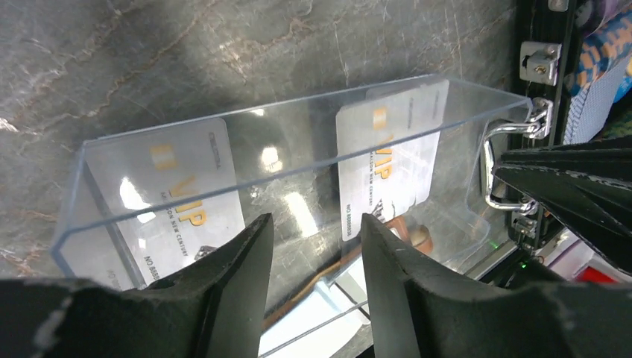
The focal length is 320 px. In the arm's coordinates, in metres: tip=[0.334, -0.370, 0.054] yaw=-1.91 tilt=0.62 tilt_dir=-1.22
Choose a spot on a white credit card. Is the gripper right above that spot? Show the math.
White credit card: at (384, 175)
Going straight down, the gripper lands at: (281, 182)
Error right in the picture ≈ 0.072 m
Error up in the picture ≈ -0.012 m (as if seen from straight overhead; perspective puts the point's pixel above the landing spot)
Picture right, in the arm's axes = (cos(yaw), sin(yaw)) = (cos(-1.91), sin(-1.91)) = (-0.333, -0.943)
Picture up, in the arm's axes = (-sin(yaw), cos(yaw)) = (0.943, -0.333)
Move = error right * picture right + error up * picture up = 0.072 * (-0.333, -0.943) + (-0.012) * (0.943, -0.333) = (-0.035, -0.064) m
Goal = tip + move = (0.334, -0.370) + (-0.035, -0.064) = (0.299, -0.434) m
Distance to move = sqrt((-0.035)^2 + (-0.064)^2) = 0.073 m
Lined up (within 0.02 m)? 0.073 >= 0.02, so no
